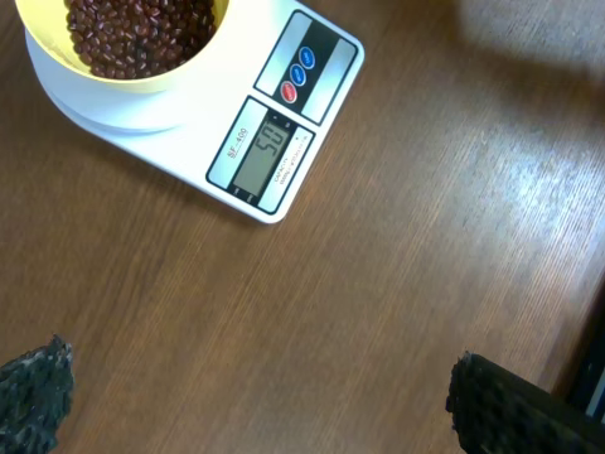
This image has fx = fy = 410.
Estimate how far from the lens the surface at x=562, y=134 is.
Roughly 34.8 cm
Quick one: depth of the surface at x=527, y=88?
Roughly 34.5 cm
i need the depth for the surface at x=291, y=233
Roughly 30.8 cm
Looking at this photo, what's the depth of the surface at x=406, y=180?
Roughly 32.4 cm
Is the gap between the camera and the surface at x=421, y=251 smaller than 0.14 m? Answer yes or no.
No
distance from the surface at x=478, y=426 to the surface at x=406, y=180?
Roughly 25.0 cm
